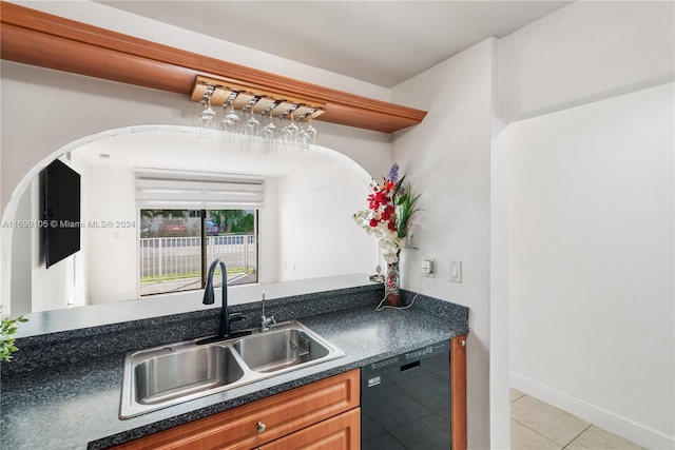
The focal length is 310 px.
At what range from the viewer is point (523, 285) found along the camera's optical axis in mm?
2572

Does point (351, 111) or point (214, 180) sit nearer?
point (351, 111)

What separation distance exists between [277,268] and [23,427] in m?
5.79

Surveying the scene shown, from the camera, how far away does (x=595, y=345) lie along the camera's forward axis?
2.14 meters

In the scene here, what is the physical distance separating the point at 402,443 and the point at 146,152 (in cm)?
413

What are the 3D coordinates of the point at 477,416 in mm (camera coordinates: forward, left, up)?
(1650, -743, -1020)

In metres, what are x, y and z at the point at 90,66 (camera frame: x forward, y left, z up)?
(1.23, 0.98, 0.63)

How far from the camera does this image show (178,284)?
17.1 ft

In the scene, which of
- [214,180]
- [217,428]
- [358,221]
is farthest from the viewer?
[214,180]

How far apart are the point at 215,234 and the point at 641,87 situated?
5853 mm

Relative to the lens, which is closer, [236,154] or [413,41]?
[413,41]

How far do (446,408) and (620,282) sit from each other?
1471 millimetres

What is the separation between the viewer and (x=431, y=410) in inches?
60.8

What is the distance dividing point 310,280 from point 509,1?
1920mm

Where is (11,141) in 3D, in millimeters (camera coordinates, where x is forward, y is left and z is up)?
(1188, 1249, 319)

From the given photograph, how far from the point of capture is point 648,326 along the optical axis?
1.91 meters

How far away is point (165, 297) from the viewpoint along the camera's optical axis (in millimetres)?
1836

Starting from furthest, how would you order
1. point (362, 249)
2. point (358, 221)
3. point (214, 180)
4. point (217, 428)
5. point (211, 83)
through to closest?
1. point (214, 180)
2. point (362, 249)
3. point (358, 221)
4. point (211, 83)
5. point (217, 428)

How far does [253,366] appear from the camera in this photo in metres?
1.60

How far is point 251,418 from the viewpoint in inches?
42.6

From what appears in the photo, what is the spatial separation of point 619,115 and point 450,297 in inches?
66.4

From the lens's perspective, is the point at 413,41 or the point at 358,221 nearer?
the point at 413,41

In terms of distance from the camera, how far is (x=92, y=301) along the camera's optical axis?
4703 millimetres
